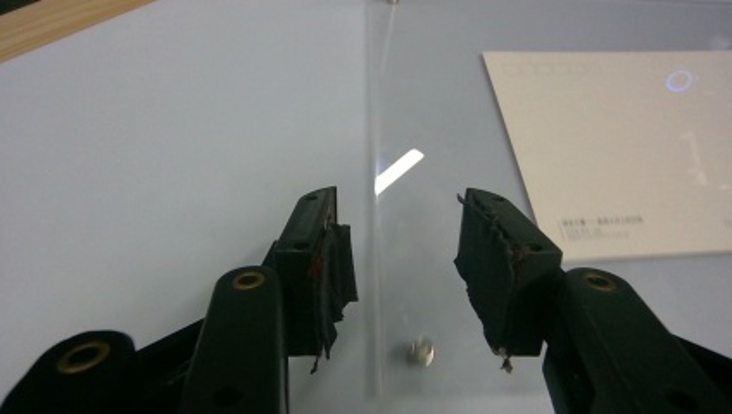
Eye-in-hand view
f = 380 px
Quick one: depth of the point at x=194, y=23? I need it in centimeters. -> approximately 23.2 cm
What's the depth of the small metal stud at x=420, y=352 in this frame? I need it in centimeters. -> approximately 14.3 cm
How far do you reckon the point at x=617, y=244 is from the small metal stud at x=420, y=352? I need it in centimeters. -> approximately 10.5 cm
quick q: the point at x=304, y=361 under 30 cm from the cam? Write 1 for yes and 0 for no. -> 1
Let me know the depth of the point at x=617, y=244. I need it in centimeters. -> approximately 16.9 cm
